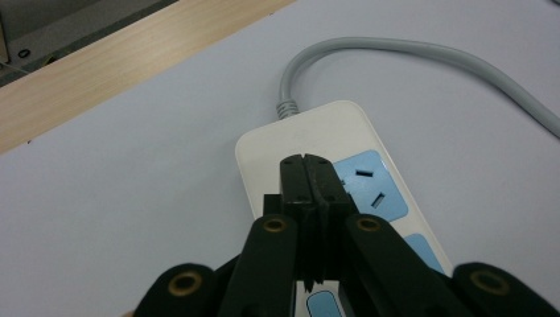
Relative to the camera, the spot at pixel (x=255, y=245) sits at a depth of 0.064 m.
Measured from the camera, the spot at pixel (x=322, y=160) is 0.101 m away.
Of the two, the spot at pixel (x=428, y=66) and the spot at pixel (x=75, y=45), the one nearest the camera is the spot at pixel (x=428, y=66).
